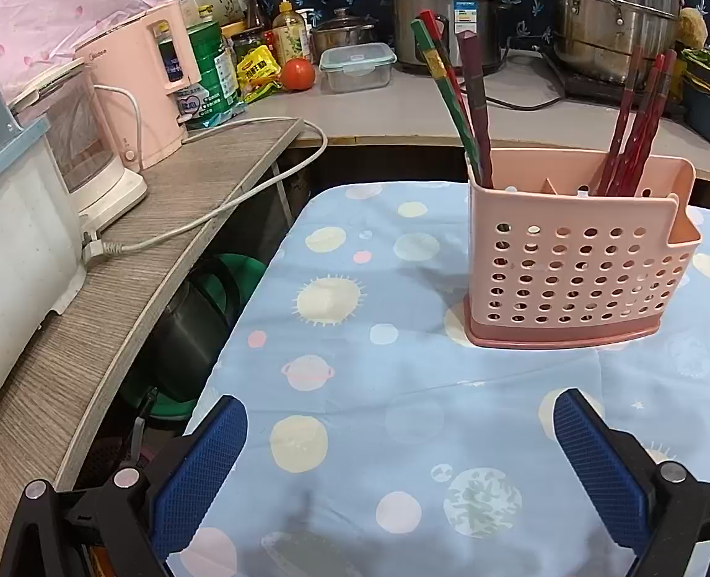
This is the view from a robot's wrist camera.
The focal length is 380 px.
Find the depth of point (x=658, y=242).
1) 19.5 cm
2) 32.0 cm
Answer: 1)
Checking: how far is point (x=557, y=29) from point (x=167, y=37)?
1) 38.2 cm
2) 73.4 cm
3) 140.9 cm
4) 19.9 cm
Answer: 2)
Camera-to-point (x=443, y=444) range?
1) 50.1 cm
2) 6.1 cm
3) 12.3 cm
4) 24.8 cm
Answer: 4)
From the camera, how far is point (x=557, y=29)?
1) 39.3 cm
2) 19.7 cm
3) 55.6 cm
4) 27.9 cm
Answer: 3)
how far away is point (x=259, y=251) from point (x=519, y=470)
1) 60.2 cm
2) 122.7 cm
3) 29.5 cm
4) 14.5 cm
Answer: 1)
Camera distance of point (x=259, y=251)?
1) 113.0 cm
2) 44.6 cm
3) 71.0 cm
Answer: 3)
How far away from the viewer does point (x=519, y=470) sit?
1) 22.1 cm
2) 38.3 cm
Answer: 1)
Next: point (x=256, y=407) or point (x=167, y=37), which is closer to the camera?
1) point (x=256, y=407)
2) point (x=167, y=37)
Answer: 1)
